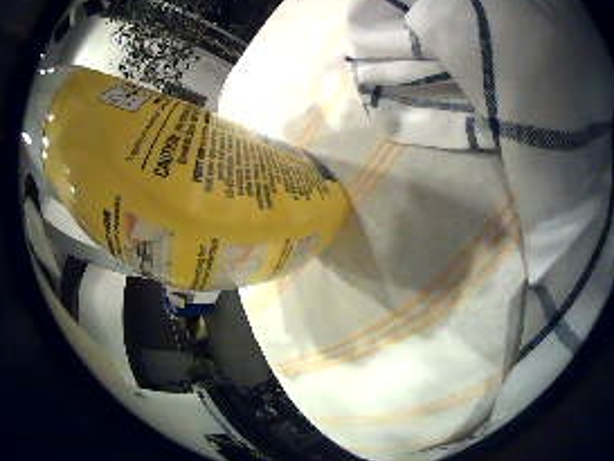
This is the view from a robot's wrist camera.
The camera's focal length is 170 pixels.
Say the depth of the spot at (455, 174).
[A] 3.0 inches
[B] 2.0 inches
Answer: [B] 2.0 inches
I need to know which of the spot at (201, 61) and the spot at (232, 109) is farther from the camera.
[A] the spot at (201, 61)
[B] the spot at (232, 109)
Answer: [A] the spot at (201, 61)
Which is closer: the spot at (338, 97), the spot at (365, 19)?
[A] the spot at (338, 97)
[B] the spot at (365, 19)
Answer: [B] the spot at (365, 19)
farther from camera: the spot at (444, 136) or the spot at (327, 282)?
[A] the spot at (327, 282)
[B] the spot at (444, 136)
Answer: [A] the spot at (327, 282)
